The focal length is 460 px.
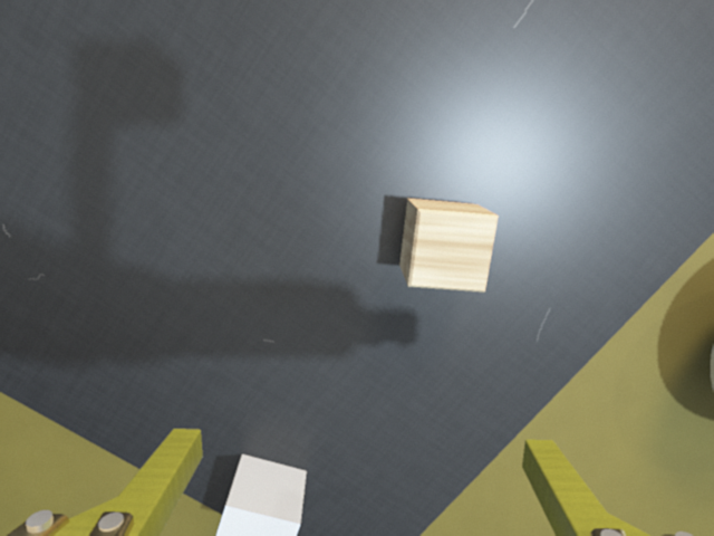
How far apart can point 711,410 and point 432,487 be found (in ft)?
0.466

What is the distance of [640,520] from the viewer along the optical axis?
0.245m

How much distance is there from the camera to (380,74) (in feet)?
0.590

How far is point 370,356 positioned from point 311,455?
0.060 m

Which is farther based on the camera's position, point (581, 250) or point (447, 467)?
point (447, 467)

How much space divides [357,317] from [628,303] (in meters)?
0.123

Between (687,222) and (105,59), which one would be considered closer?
(105,59)

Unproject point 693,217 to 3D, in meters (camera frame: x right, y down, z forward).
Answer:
(0.145, -0.022, 0.199)

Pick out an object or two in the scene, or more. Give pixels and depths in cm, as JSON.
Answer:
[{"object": "cube", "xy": [447, 245], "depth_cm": 16.9}]

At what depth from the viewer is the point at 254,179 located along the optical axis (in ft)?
0.622

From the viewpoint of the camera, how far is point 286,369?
21.4cm

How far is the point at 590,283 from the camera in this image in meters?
0.206

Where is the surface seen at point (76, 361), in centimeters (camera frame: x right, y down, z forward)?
(-12.8, 4.2, 21.0)

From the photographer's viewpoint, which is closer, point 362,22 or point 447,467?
point 362,22

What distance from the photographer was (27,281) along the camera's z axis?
0.199 meters

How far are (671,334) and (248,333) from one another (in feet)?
0.640

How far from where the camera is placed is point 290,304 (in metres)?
0.205

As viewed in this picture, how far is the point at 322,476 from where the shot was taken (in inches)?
9.10
